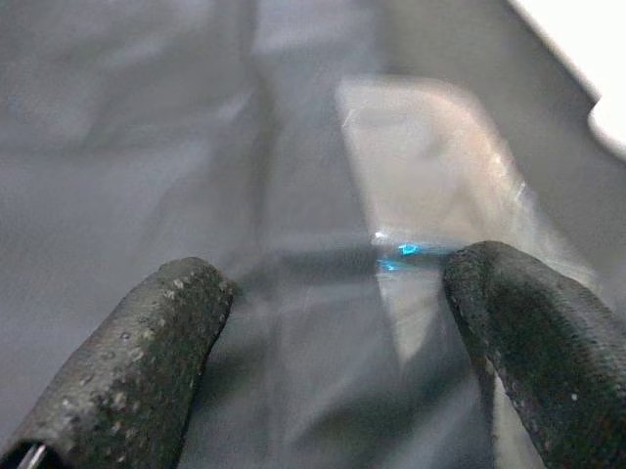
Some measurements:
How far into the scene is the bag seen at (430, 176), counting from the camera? I'd say 13.7 centimeters.
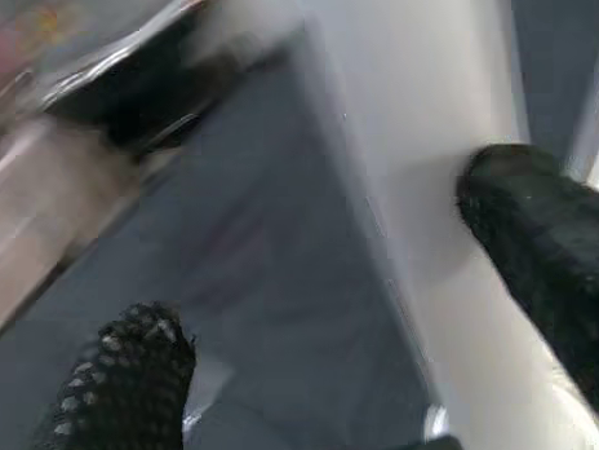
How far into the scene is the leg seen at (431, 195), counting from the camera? I'd say 10.5 centimeters.
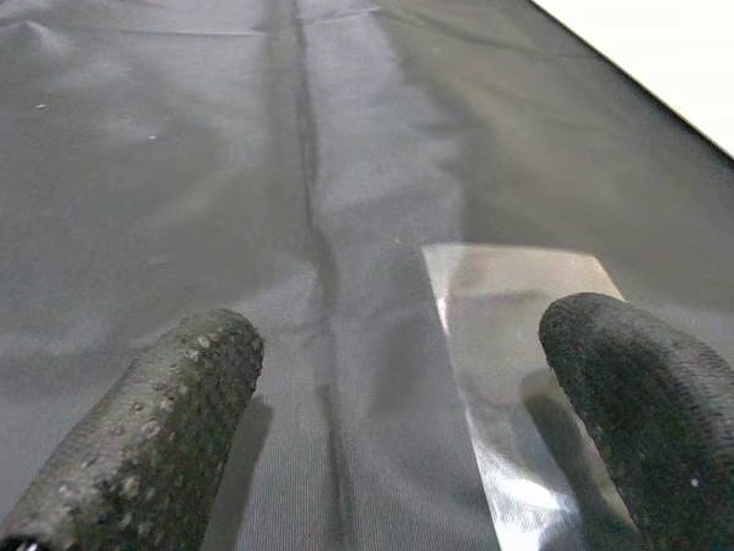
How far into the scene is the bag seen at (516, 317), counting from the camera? I'd say 14.2 centimeters.
